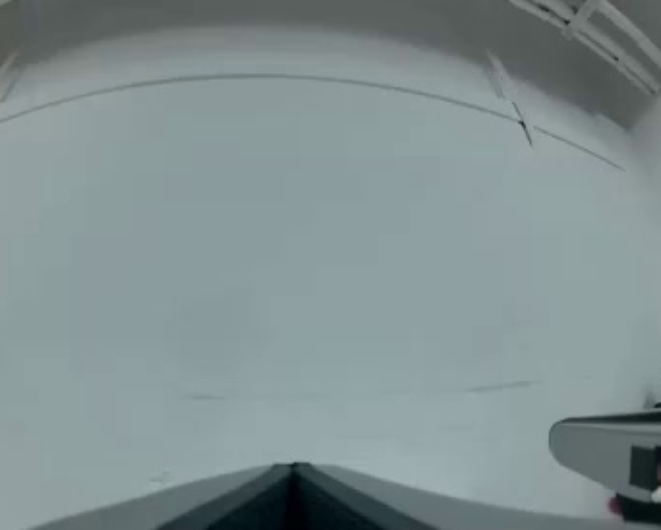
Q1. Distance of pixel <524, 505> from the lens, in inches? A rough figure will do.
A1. 25 in

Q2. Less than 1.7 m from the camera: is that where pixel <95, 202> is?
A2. yep

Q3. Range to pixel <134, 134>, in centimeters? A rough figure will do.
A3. 85 cm

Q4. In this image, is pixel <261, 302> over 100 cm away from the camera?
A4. nope

